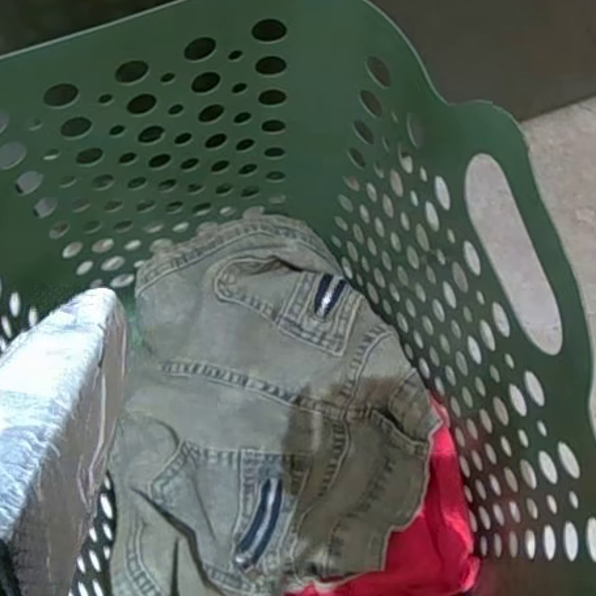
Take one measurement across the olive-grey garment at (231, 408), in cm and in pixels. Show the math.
Actual size: about 26.3 cm
Opposite edges: (161, 249), (309, 583)
Size in the image = sqrt((309 - 161)^2 + (583 - 249)^2) = 365 px
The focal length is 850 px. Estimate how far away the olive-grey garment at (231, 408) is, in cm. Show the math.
Depth = focal length * actual size / size in the image = 850 * 26.3 / 365 = 61.2 cm
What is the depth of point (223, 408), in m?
0.598
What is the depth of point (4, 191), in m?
0.475
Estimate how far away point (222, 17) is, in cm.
45.4
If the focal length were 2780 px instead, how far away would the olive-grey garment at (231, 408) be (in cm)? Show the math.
Depth = focal length * actual size / size in the image = 2780 * 26.3 / 365 = 200.3 cm
